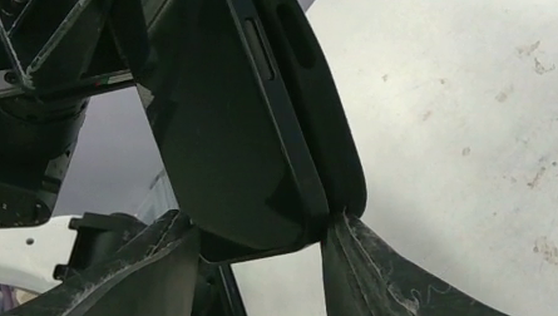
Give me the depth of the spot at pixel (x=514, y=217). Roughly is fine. 14 inches
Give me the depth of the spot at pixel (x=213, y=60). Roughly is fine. 6 inches
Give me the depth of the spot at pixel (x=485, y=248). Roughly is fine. 14 inches
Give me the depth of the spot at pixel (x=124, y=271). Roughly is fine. 4 inches
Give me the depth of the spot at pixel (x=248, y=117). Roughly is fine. 6 inches
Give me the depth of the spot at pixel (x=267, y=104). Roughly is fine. 5 inches
